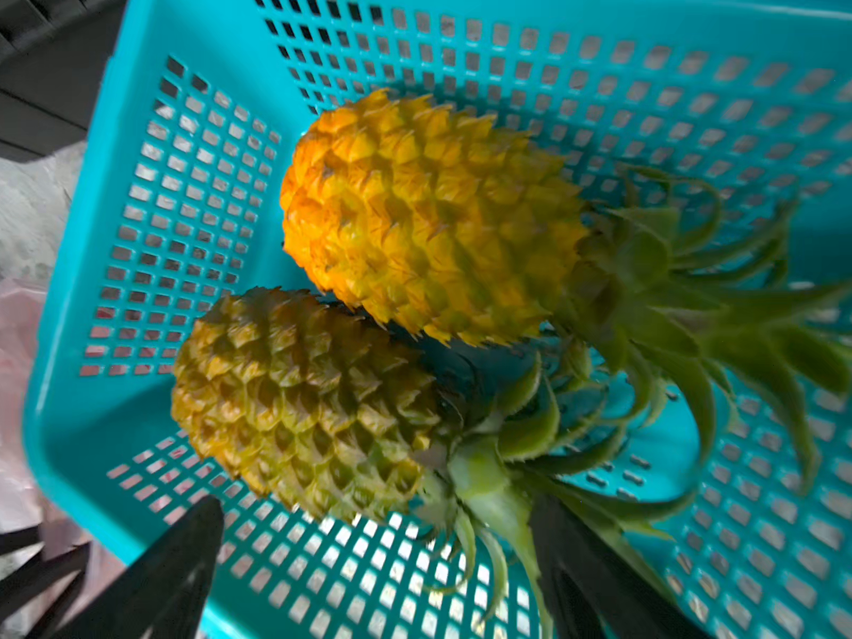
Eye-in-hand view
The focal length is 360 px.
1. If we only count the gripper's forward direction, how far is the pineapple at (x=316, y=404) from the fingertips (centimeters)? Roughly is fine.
approximately 6 cm
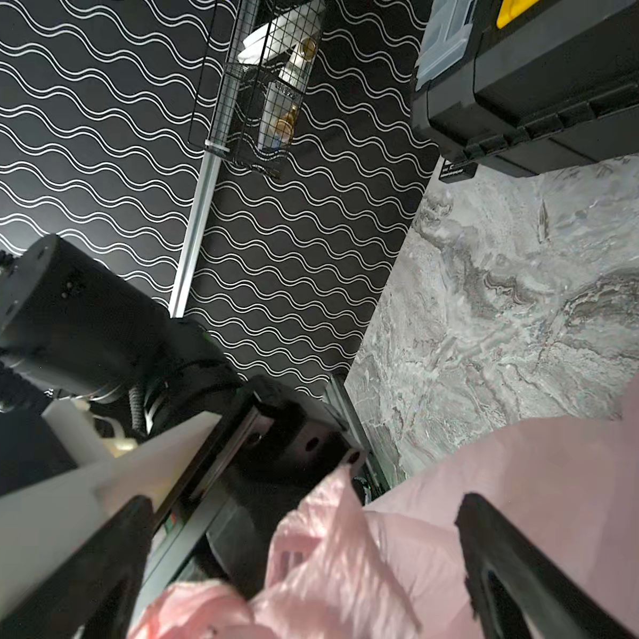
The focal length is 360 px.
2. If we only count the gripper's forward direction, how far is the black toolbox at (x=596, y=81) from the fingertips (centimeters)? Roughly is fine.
approximately 24 cm
